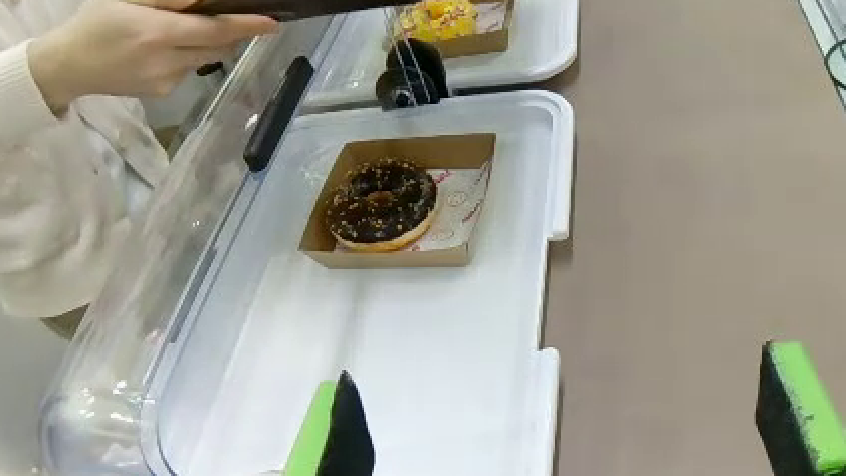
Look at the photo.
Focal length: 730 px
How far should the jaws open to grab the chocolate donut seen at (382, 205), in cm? Just about 8.8 centimeters.
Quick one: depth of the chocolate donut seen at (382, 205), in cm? Estimated at 57.5 centimeters.
